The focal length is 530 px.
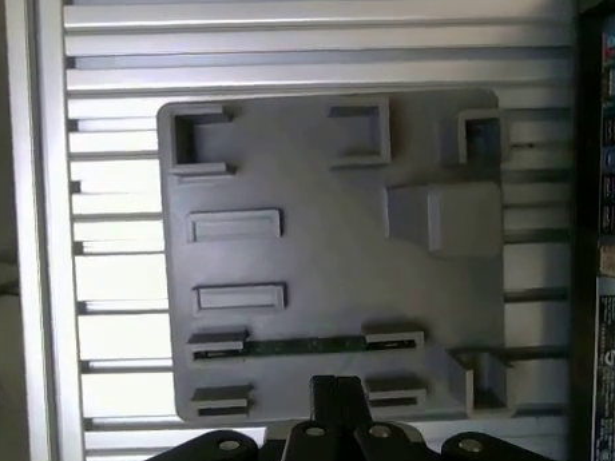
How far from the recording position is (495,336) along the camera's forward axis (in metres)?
0.347

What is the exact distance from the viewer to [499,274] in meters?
0.345

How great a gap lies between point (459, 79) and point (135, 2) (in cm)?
21.5

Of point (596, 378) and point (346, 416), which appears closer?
point (346, 416)

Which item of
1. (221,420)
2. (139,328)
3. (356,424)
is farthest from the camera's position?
(139,328)

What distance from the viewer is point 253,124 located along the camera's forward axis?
0.332m

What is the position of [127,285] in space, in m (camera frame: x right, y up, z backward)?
(-0.118, -0.036, -0.344)

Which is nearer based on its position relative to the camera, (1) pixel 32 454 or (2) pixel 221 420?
(2) pixel 221 420

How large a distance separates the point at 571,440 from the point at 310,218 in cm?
22.9

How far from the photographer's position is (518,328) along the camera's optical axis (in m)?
0.353

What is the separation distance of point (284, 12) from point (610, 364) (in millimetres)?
306

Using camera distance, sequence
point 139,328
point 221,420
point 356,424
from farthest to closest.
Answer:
point 139,328 > point 221,420 > point 356,424

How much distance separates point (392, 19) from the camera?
0.338 meters

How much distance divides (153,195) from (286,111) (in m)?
0.102

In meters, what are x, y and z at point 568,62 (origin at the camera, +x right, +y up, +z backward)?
(0.170, 0.110, -0.343)

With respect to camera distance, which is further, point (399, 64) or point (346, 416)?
point (399, 64)

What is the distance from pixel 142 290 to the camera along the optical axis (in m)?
0.344

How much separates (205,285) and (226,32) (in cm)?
16.3

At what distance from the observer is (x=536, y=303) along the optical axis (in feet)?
1.157

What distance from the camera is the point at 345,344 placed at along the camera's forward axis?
338 mm

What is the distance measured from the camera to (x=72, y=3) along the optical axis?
336 mm

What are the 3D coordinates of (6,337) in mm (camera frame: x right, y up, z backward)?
(-713, -253, -1220)
